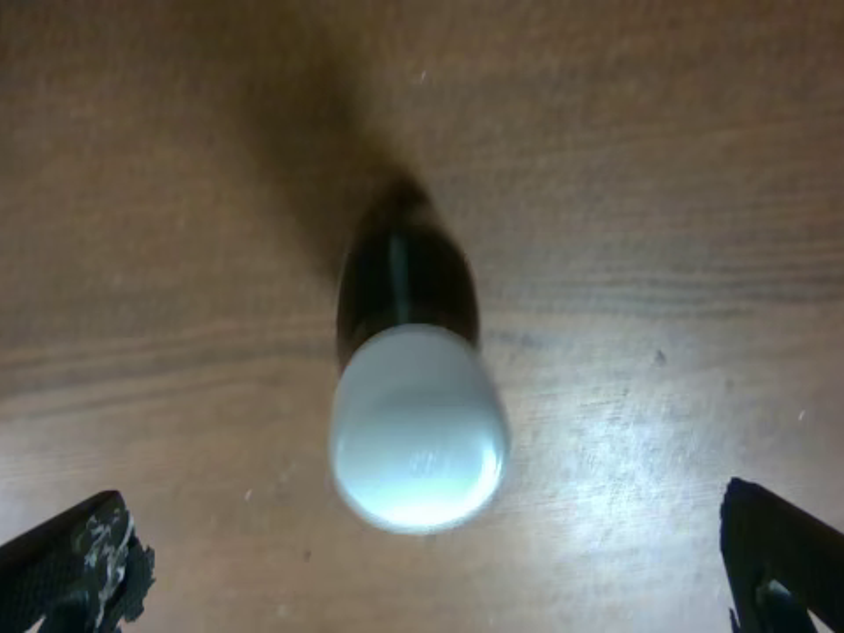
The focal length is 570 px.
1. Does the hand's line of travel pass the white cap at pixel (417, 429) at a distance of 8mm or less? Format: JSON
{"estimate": false}
